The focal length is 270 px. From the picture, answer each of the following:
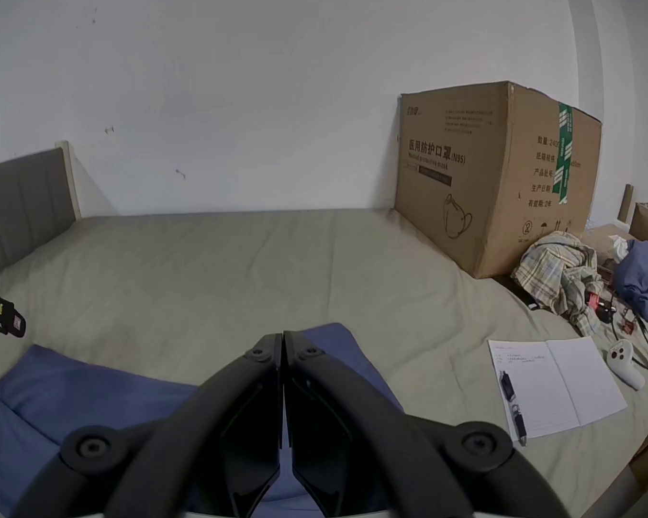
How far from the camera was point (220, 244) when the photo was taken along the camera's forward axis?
78.5cm

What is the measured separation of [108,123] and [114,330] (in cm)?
96.3

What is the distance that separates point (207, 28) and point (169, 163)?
58.7cm

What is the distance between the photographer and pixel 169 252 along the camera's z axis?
711 millimetres

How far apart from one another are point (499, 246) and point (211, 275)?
741 mm

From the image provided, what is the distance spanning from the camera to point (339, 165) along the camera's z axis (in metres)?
1.070

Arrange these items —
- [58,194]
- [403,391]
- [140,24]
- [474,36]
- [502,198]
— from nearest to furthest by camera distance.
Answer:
[403,391] < [502,198] < [140,24] < [58,194] < [474,36]

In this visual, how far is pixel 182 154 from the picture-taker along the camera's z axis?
3.091ft

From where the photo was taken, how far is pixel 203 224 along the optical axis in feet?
3.043

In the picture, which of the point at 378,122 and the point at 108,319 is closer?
the point at 108,319

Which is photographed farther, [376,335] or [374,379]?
[376,335]

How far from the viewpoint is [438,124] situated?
760 mm

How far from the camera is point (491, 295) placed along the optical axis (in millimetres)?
590

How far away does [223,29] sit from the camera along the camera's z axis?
730 mm

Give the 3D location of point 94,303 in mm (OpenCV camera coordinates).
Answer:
(-505, 123, 462)

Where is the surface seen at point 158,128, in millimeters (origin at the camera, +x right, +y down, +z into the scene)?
(-665, -516, 871)

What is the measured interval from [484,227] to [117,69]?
4.725 feet

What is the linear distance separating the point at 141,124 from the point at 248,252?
751 millimetres

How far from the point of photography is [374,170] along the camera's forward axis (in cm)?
110.4

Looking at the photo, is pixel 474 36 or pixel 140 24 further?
pixel 474 36

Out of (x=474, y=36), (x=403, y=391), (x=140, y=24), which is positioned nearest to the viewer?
(x=403, y=391)

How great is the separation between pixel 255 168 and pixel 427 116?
0.687 m

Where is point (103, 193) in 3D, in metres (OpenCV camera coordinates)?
(-1.008, -0.269, 0.941)
